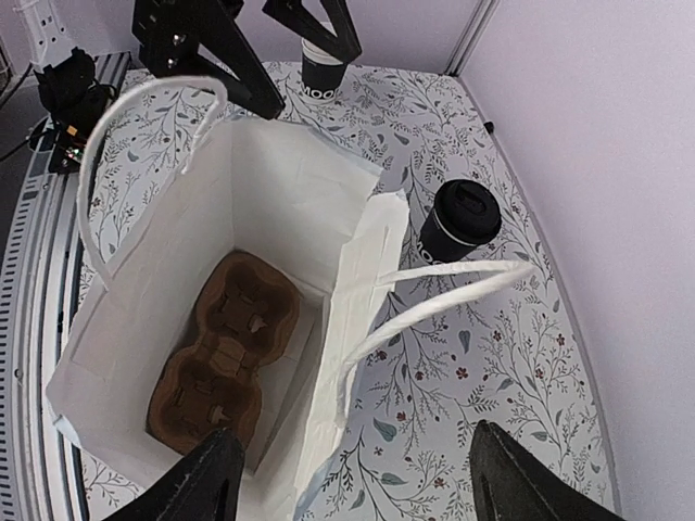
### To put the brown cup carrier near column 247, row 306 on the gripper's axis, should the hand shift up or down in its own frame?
down

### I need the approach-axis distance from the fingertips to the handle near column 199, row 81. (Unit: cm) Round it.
12 centimeters

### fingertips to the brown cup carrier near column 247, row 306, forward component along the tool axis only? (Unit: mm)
274 millimeters

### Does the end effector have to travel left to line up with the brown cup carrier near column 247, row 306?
yes

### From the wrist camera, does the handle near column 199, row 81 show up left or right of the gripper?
left

